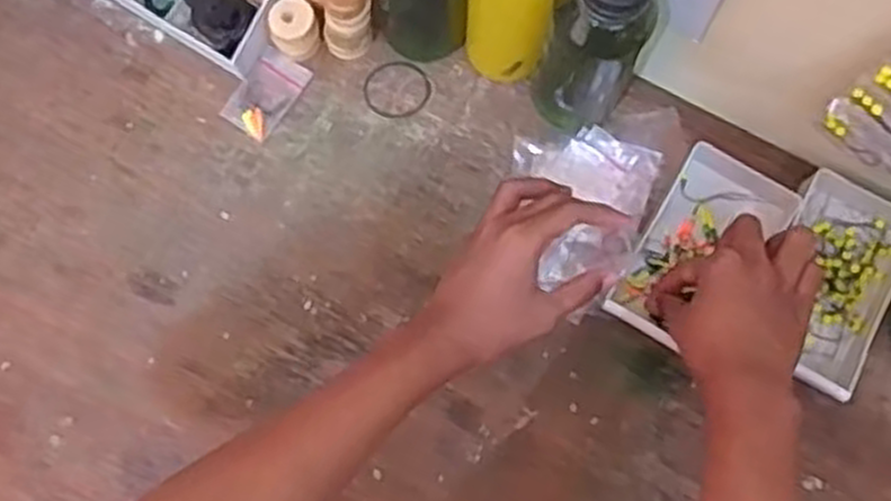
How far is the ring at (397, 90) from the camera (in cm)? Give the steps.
Endpoints: (361, 89), (433, 89)
Physical size ≈ 5.5 cm
Size in pixels = 433 − 361 = 72 px
Focal length ≈ 900 px
Depth = focal length × physical size ÷ size in pixels = 900 × 5.5 ÷ 72 = 68.8 cm
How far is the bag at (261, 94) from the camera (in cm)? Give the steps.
Endpoints: (292, 60), (240, 131)
Physical size ≈ 6.6 cm
Size in pixels = √((292 − 240)² + (131 − 60)²) = 88 px
Depth = focal length × physical size ÷ size in pixels = 900 × 6.6 ÷ 88 = 67.5 cm
